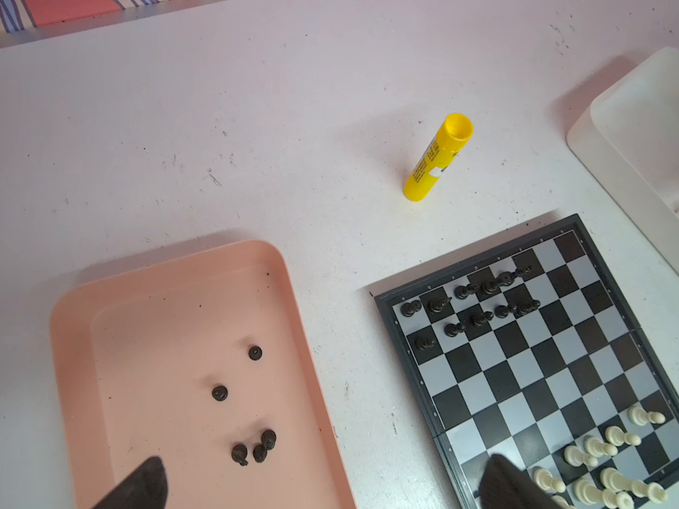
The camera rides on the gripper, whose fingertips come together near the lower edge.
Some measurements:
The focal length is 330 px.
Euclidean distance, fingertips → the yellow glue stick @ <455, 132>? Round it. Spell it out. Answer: twenty-eight centimetres
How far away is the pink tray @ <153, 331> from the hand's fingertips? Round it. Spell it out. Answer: twenty-five centimetres
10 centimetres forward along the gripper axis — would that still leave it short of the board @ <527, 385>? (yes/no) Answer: yes
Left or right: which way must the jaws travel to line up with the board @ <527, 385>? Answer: right
